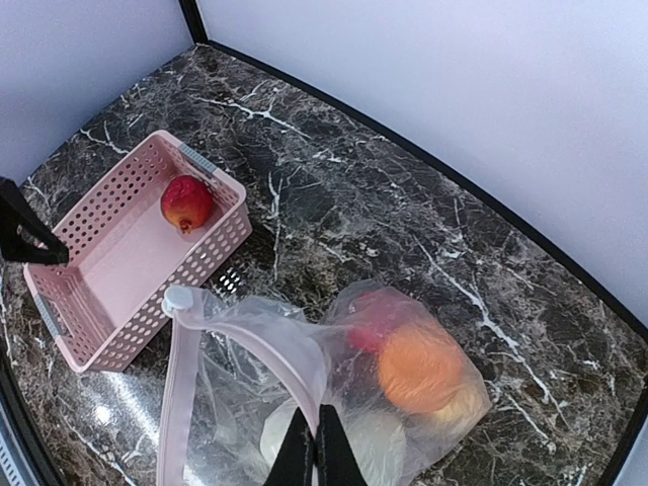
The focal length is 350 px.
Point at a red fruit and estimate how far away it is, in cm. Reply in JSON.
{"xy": [185, 203], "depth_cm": 42.1}
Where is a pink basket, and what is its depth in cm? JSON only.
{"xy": [97, 303], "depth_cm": 42.6}
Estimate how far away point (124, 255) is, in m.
0.459
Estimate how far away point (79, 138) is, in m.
0.604
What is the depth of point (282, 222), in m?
0.464
